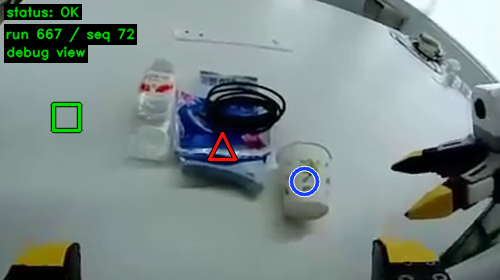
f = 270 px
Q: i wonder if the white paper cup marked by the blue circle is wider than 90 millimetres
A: No
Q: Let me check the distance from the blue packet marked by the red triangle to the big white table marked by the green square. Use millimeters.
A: 221 millimetres
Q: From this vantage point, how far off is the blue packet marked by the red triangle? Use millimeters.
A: 342 millimetres
